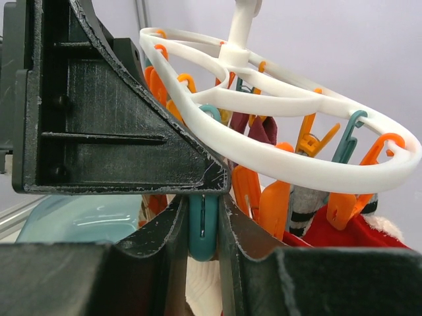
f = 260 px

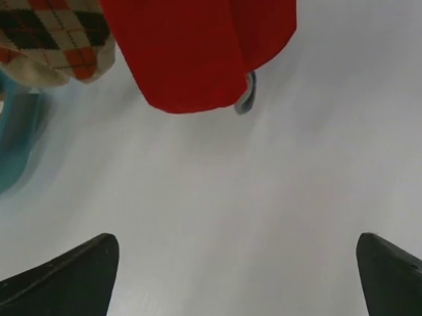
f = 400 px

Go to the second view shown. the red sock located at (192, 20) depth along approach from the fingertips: 0.164m.
